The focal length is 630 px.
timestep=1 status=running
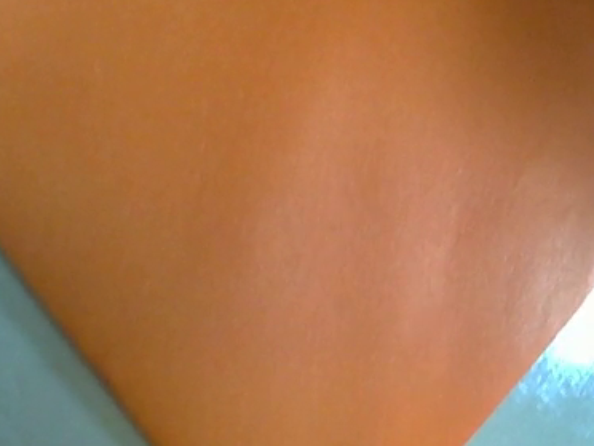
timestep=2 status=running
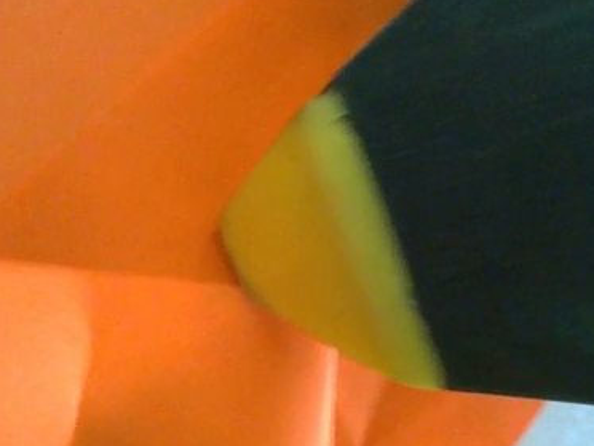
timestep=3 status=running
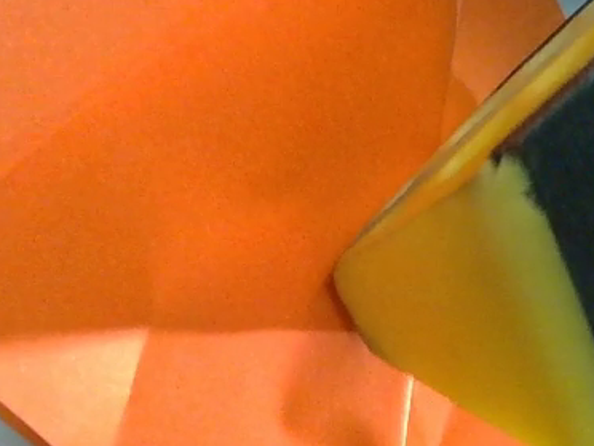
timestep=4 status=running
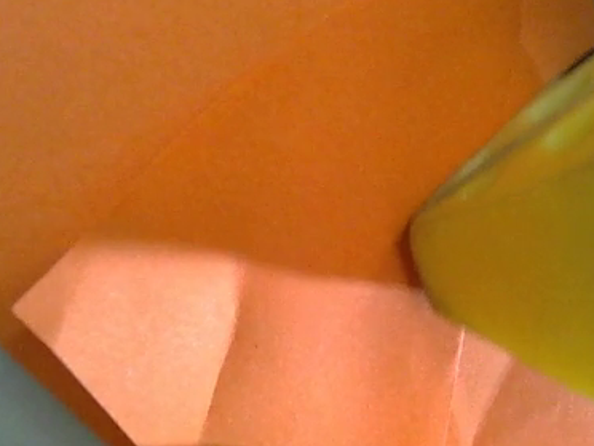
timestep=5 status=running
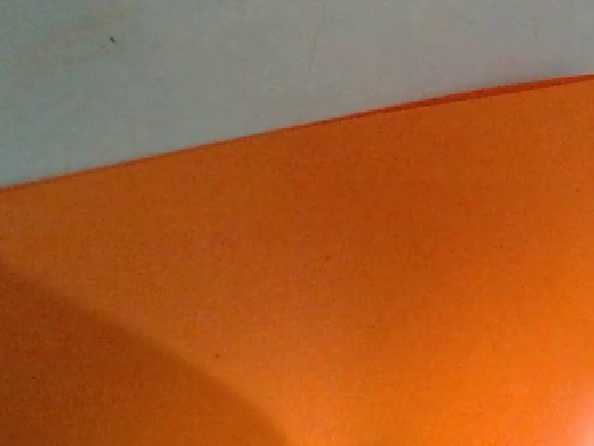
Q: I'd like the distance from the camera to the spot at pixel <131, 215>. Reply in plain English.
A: The camera is 66 mm from the spot at pixel <131, 215>.
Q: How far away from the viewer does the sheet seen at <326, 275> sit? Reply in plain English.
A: It's roughly 78 mm from the lens.
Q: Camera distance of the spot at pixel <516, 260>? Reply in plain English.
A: It's about 92 mm away.
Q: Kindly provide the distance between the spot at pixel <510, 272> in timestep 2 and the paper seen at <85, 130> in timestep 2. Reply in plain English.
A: roughly 62 mm
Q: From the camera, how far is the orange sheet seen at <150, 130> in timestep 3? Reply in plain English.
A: I'd say 74 mm.
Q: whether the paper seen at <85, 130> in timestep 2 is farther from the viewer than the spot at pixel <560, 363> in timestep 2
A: Yes
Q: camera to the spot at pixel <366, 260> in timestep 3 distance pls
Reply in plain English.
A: It's about 72 mm away.
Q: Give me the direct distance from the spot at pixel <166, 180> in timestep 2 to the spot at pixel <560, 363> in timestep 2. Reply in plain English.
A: 62 mm or so.
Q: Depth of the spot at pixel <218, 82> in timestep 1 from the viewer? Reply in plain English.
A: Depth: 65 mm.
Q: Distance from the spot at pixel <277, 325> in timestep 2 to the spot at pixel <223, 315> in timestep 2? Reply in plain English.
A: Estimated: 9 mm.
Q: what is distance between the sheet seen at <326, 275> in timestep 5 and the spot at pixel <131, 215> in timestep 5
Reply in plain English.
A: About 25 mm apart.
